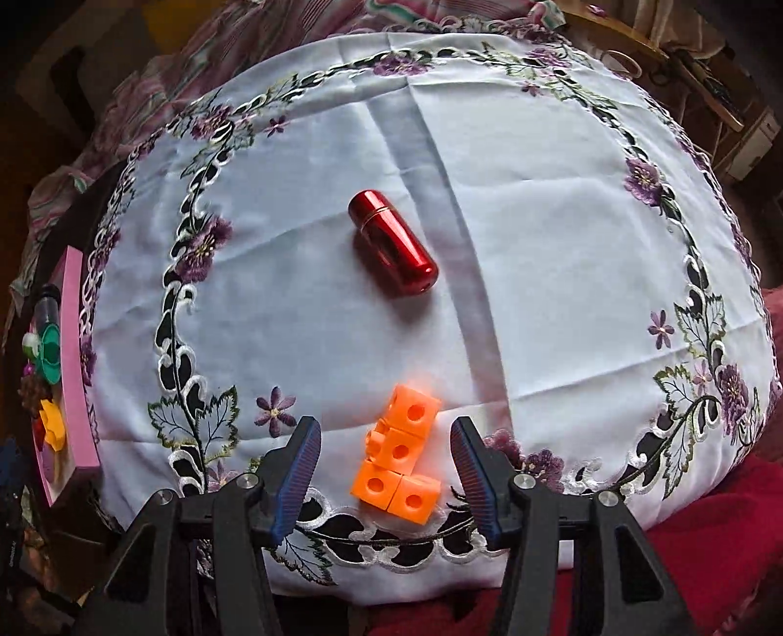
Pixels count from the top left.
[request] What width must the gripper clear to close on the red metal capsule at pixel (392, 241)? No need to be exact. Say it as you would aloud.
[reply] Twenty-six millimetres.
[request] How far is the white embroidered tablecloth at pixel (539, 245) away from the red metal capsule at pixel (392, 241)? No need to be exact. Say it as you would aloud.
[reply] Ninety-seven millimetres.
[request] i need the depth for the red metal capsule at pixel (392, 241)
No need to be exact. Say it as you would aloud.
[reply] One hundred sixty millimetres.
